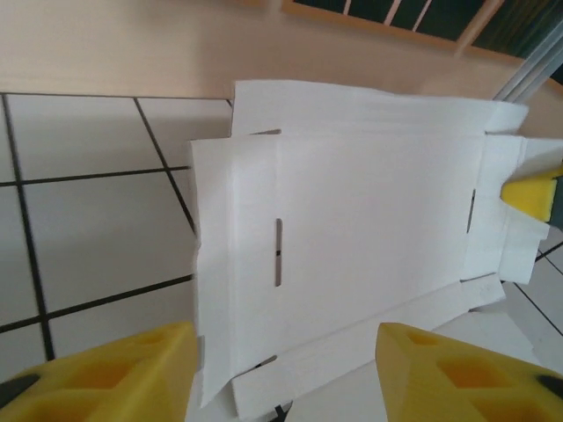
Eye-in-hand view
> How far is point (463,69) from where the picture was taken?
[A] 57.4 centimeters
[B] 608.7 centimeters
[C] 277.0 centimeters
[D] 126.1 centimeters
A
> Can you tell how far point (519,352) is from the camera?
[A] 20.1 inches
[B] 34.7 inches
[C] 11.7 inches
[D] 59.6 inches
C
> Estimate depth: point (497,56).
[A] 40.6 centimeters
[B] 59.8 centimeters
B
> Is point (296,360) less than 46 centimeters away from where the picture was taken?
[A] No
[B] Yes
B
